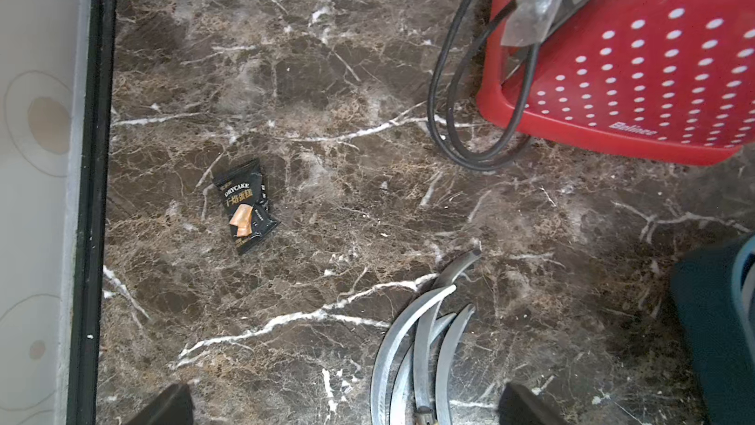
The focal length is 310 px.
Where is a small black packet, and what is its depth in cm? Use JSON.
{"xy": [240, 184], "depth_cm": 31.1}
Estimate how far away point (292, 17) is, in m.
0.359
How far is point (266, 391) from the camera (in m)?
0.310
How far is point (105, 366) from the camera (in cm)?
30.8
